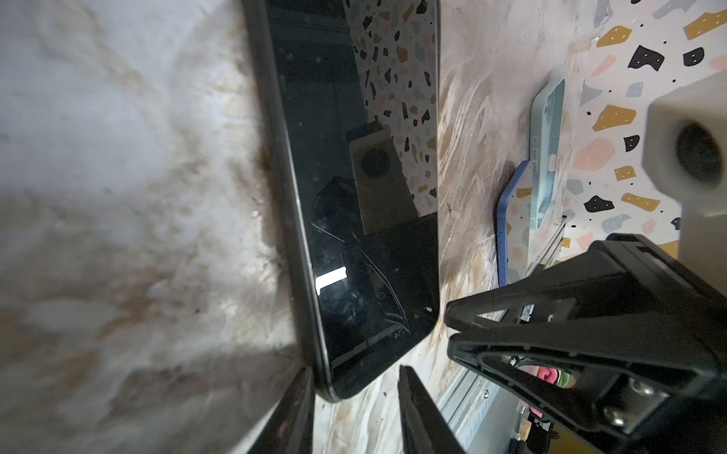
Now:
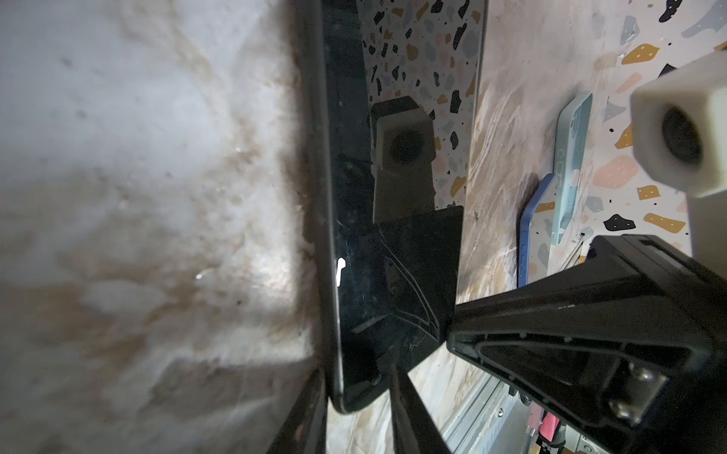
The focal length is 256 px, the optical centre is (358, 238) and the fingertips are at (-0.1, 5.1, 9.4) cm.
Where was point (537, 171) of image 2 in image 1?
[512, 159]
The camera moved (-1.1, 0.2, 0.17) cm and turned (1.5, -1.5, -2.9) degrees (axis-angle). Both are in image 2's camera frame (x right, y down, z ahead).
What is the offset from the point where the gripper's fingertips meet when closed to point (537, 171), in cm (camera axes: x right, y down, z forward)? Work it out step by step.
Same point in image 1: (512, 159)
Lens distortion: small
With the camera's turn undone = (512, 159) rotated by (-1.5, 1.5, 2.9) degrees = (524, 173)
Parallax in x = 524 − 537 = -13 px
Pixels from centre = 524 − 358 = 166 px
Depth = (focal length × move right − pixels from centre × move ahead) / parallax = (256 × (-1.1) − 166 × 0.17) / (-13) = (-281.6 − 28.22) / (-13) = -309.82 / (-13) = 23.8 cm
Right of the camera ≈ 16.7 cm
Down from the camera ≈ -5.8 cm
Offset = (right, down, depth) − fingertips = (16.7, -5.8, 23.8) − (-0.1, 5.1, 9.4) = (16.8, -10.9, 14.4) cm
Between the fingers? no
